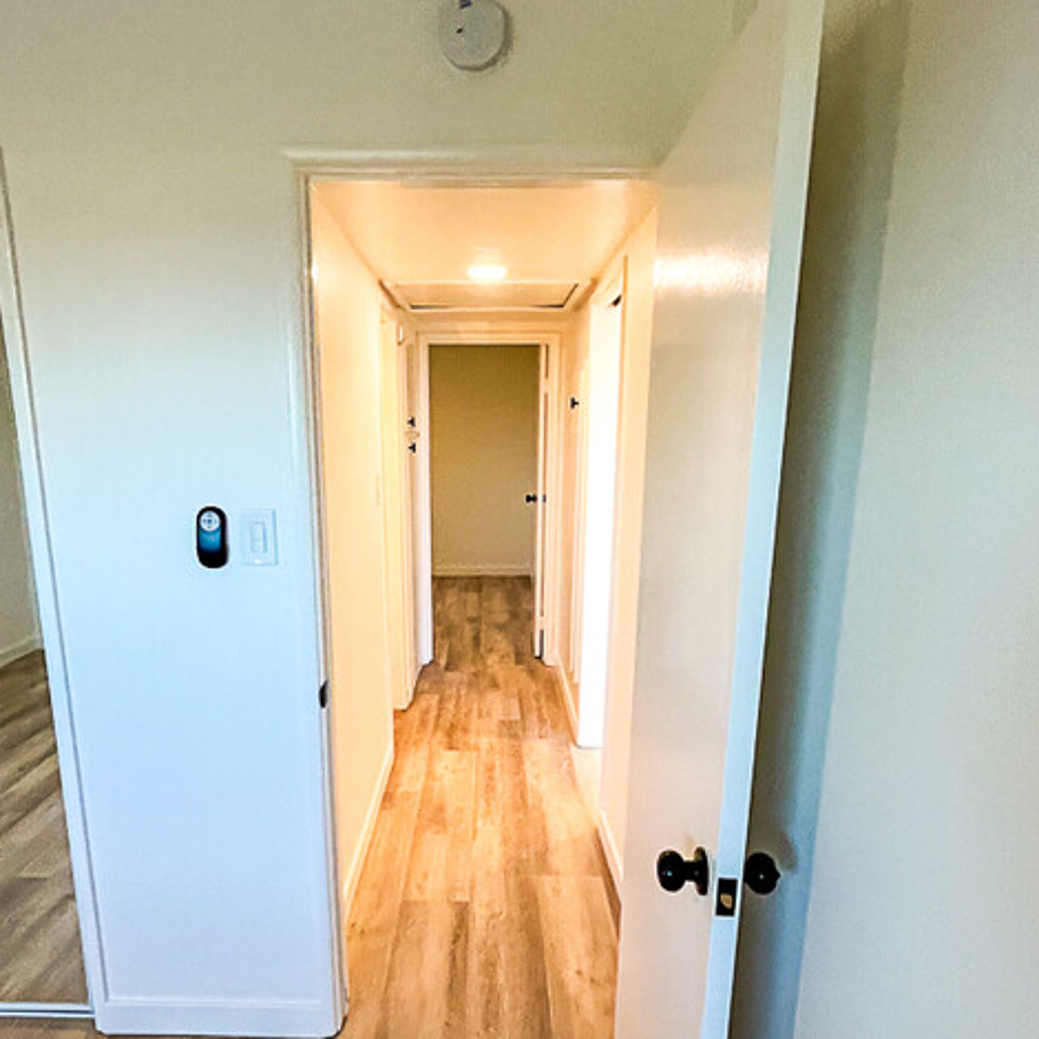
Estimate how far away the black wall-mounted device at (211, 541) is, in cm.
161.8
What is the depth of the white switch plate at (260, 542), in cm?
163.4
